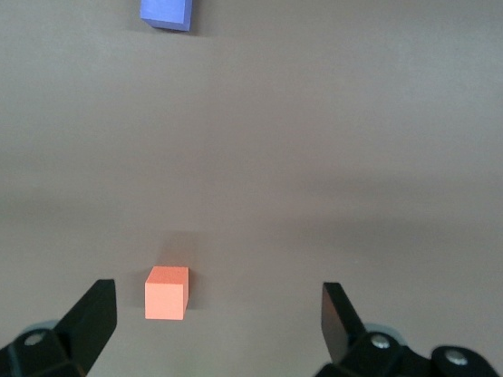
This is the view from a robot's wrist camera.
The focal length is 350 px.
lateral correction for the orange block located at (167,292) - Left
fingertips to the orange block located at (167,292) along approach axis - 37.5 cm
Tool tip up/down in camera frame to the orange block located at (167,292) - Down
